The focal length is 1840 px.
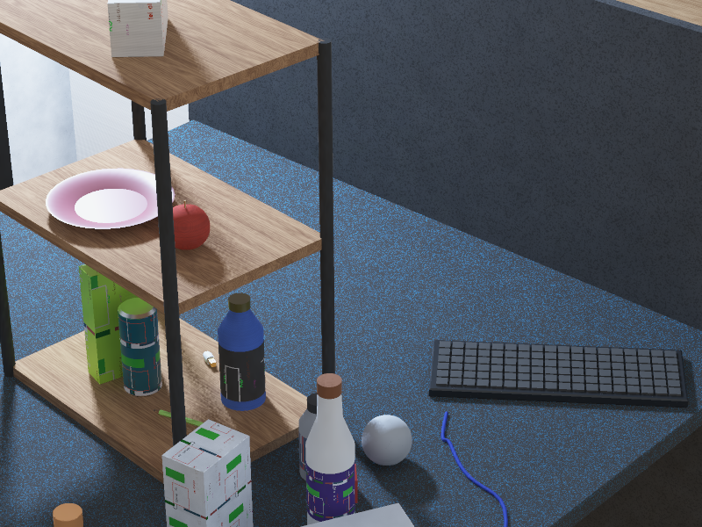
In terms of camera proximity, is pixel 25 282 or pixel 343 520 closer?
pixel 343 520

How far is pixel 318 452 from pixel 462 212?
2.752ft

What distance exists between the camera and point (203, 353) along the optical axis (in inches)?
103.79

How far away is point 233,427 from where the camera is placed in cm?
247.7

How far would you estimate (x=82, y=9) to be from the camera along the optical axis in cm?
232.7

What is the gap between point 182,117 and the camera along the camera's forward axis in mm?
3557

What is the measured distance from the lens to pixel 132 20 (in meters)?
2.17

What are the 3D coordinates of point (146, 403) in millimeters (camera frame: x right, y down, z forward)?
(-281, 193, 2527)

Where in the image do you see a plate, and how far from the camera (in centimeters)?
(105, 198), 245.7 centimeters

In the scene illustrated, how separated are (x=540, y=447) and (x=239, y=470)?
454 millimetres

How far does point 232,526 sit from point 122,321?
374mm

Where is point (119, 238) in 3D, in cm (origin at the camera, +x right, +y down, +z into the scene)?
(-29.9, -3.2, 237.1)

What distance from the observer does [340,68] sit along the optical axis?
302.6 cm

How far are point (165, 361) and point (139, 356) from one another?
0.12m

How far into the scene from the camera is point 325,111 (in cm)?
227.4

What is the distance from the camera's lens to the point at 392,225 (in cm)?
299.6

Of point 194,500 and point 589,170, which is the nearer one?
point 194,500
